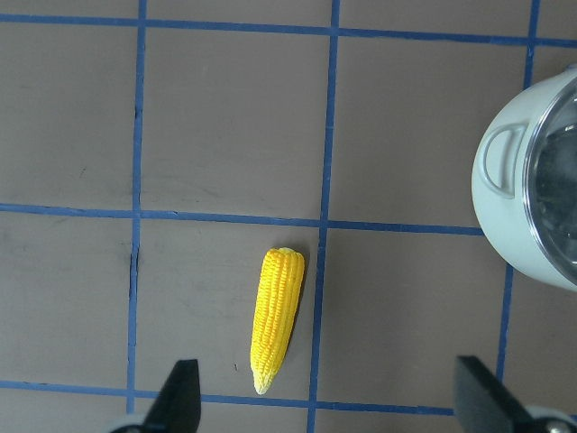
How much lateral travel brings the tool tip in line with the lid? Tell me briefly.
Estimate: 29.2 centimeters to the right.
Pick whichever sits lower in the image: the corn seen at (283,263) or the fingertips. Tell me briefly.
The fingertips are lower in the image.
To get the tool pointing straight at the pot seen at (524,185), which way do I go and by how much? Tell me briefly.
Move 20.5 centimeters to the right and 6.3 centimeters up.
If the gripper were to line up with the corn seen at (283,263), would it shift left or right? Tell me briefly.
Left, as far as I can tell.
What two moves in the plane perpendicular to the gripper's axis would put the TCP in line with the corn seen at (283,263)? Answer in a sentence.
It's 2.1 centimeters to the left and 3.1 centimeters down in the gripper's frame.
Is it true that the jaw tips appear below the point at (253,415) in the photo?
No.
